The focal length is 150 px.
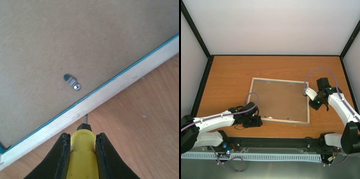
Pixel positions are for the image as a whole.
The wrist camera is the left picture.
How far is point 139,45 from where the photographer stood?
0.553 ft

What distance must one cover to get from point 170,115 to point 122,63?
89 mm

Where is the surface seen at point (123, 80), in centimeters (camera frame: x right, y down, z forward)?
(3.9, -1.0, 16.9)

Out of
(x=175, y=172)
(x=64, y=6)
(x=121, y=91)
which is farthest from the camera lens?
(x=175, y=172)

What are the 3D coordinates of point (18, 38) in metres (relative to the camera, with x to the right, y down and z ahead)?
(-0.077, -0.055, 0.153)

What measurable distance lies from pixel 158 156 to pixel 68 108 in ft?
0.432

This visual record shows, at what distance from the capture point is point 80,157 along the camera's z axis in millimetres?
66

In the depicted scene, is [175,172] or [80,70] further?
[175,172]

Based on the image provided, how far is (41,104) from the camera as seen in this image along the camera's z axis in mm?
168

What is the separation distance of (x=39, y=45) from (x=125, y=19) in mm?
99

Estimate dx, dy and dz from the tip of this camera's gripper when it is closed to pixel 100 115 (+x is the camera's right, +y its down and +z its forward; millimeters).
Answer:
(17, -1, 82)

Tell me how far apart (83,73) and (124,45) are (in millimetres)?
56

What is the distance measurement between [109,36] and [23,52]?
9.6 cm

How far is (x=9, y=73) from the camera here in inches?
6.23

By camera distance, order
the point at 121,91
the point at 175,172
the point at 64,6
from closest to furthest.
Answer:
the point at 64,6, the point at 121,91, the point at 175,172

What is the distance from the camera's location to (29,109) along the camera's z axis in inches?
6.62

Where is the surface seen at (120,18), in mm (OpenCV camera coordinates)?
(34, -78, 162)

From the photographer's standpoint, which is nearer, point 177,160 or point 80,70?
point 80,70

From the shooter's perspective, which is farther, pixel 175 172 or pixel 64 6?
pixel 175 172

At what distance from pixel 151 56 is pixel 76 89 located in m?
0.093

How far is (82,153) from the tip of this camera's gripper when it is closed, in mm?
27

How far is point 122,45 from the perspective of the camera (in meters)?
0.166

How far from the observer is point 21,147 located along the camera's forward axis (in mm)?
170

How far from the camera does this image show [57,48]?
159 millimetres

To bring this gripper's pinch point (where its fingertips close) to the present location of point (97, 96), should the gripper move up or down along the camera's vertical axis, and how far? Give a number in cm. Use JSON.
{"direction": "up", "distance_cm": 2.4}

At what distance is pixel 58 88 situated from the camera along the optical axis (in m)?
0.167

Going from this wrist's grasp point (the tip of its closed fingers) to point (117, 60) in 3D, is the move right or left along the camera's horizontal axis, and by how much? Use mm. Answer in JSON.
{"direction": "right", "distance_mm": 36}
